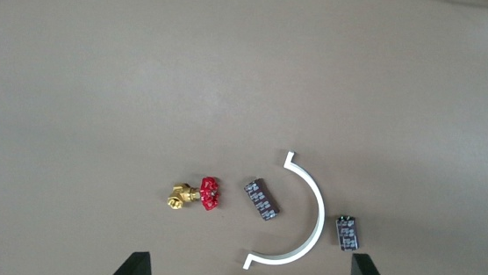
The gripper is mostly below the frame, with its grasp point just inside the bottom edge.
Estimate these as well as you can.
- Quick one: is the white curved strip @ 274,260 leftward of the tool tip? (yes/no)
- no
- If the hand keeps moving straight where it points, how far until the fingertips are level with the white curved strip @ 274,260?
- about 354mm
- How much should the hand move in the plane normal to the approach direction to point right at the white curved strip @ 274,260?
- right 13mm / down 152mm
